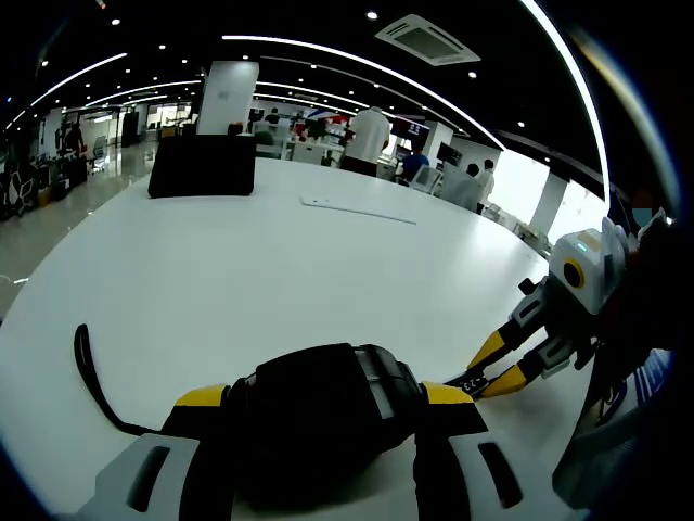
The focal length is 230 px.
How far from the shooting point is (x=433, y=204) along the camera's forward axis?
74.0 centimetres

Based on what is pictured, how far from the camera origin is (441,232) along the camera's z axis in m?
0.490

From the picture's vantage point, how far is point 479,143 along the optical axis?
506.8cm

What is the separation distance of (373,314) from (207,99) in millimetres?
5363

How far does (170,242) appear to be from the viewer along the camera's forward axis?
0.744 ft

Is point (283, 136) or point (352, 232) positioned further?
point (283, 136)

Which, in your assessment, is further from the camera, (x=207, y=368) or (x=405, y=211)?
(x=405, y=211)

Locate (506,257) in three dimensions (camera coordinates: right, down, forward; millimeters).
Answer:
(477, -41, 514)

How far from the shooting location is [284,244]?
0.280m

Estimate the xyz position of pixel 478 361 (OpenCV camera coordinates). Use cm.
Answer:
(14.0, 8.8, 18.2)

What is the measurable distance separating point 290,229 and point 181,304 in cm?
18.6

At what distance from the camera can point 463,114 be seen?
3793mm

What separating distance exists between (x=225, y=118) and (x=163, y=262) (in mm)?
4971

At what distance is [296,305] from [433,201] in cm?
77.8

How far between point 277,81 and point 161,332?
678.1 cm

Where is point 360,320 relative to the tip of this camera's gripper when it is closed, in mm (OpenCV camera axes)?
(19, -15, 91)

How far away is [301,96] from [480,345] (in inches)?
280.74

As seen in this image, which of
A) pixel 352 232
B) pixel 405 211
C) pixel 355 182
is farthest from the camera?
pixel 355 182

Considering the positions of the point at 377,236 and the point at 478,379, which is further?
the point at 377,236

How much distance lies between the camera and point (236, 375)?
13.6cm

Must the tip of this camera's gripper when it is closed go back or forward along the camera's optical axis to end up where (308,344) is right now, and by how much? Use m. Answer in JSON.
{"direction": "forward", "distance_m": 0.057}

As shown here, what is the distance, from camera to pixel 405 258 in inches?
12.95

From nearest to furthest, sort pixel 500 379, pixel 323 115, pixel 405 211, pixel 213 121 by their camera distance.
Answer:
pixel 500 379, pixel 405 211, pixel 213 121, pixel 323 115

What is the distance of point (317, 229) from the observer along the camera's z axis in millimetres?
336

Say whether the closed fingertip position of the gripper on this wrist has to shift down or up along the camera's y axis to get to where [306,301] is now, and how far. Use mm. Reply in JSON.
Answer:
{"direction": "up", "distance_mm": 32}

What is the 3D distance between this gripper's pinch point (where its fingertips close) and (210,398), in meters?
0.069

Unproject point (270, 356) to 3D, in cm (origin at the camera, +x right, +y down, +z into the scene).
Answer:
(-4.8, 6.1, 15.5)
